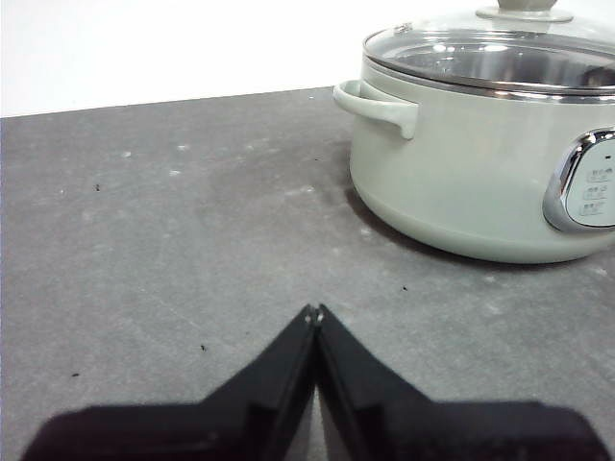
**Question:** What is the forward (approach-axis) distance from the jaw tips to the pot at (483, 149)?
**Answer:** 16.6cm

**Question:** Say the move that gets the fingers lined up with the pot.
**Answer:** 10.8cm to the right, 2.3cm up

